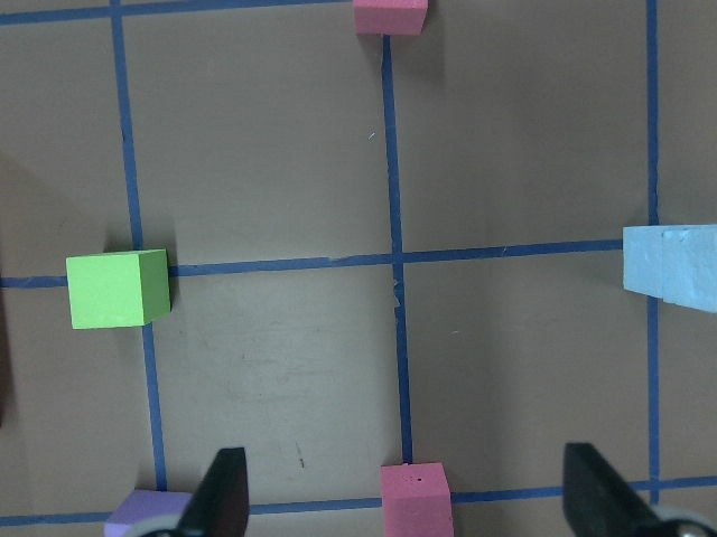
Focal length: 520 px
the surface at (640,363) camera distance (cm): 49.9
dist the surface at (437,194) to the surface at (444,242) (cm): 4.5
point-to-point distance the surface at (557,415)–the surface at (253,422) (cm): 29.4
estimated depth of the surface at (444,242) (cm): 48.7
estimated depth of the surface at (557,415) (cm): 50.3
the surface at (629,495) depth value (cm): 11.5
